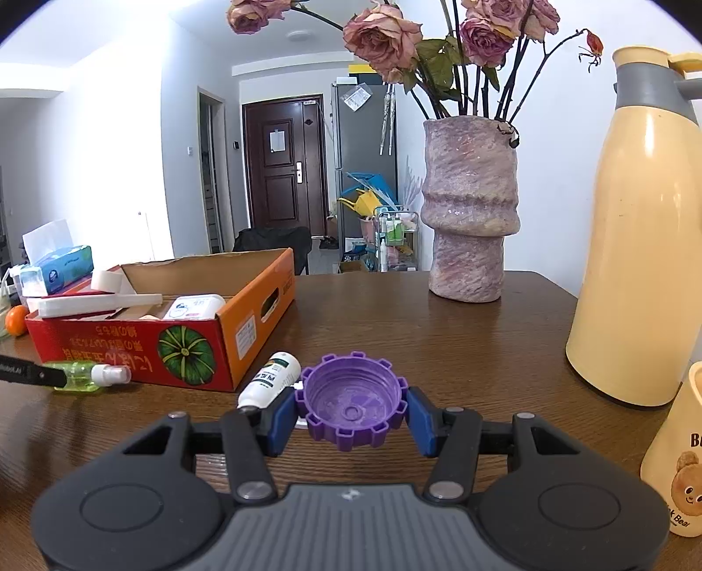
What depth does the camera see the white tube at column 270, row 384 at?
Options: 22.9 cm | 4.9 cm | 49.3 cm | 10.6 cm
22.9 cm

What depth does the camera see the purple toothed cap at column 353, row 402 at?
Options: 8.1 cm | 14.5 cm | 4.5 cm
14.5 cm

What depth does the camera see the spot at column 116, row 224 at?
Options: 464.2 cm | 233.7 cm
233.7 cm

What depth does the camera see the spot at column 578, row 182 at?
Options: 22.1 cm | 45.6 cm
45.6 cm

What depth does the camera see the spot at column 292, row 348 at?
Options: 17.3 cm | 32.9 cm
32.9 cm

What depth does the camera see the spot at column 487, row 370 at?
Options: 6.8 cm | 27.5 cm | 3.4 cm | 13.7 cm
27.5 cm

